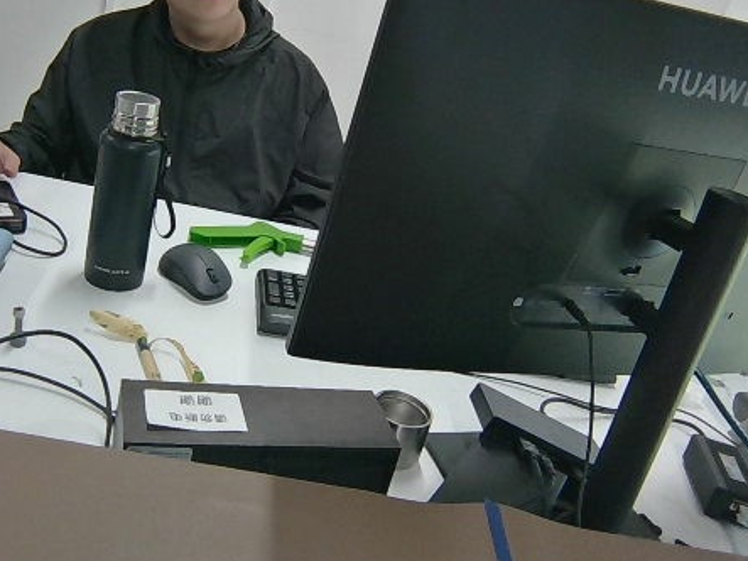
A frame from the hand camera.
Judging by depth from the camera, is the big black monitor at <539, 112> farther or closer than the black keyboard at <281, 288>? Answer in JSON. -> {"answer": "closer"}
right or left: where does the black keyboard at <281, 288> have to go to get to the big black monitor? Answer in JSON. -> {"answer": "right"}
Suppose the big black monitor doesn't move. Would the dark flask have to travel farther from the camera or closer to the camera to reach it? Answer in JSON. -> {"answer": "closer"}
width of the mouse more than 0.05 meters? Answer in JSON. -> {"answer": true}
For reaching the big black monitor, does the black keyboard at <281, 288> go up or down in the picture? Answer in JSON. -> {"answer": "up"}
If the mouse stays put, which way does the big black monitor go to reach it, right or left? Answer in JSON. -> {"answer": "left"}
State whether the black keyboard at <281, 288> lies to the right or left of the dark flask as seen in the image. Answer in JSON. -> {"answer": "right"}
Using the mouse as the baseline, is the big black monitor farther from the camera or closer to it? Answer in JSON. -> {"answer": "closer"}
